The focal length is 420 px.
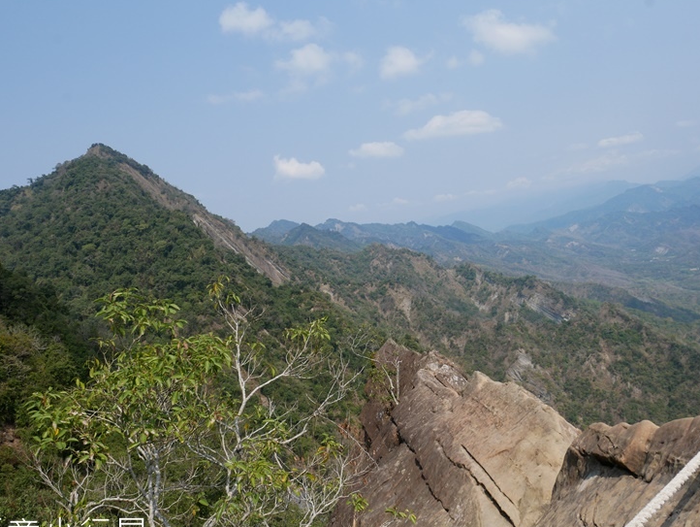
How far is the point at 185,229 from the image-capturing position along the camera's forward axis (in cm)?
7045

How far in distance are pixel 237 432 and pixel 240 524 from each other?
4.17 feet

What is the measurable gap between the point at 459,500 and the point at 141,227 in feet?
233

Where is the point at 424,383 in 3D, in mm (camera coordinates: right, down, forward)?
(2540, 4155, 14582)

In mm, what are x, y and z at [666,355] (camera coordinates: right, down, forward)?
(58635, 17186, 79732)

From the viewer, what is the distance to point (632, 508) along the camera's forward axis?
5026 mm

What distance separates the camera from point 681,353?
77516 mm

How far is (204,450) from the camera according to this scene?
6.71 metres

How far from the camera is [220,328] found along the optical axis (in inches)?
2002

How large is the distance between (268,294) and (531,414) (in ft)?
189

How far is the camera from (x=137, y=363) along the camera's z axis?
5348 mm

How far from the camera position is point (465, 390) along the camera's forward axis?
38.6ft

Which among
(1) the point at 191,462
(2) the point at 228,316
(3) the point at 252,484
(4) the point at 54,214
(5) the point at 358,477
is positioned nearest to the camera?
(3) the point at 252,484

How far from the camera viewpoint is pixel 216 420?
5.79 m

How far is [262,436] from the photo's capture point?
6481mm

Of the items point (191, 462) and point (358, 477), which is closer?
point (358, 477)

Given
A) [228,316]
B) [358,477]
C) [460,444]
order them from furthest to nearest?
[358,477] > [460,444] > [228,316]

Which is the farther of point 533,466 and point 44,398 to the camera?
point 533,466

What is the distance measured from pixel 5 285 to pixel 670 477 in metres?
40.8

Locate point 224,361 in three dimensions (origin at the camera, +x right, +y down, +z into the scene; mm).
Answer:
(-1703, 1331, 5672)

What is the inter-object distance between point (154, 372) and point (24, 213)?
94.4 meters

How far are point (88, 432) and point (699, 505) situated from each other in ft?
22.0

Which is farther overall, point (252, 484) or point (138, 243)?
point (138, 243)
